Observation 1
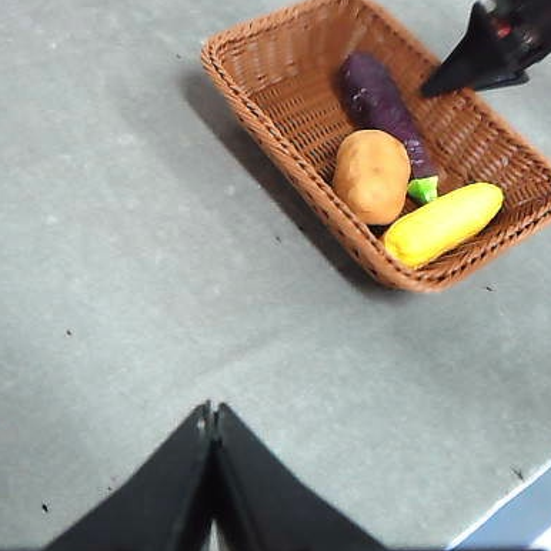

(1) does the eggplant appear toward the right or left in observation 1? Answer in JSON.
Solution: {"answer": "right"}
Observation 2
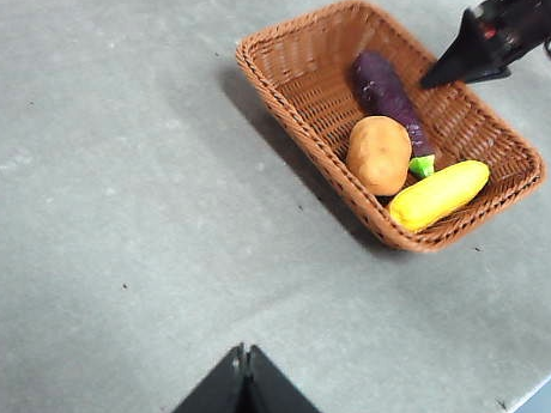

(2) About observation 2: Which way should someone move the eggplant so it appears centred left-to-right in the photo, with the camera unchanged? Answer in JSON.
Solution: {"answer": "left"}
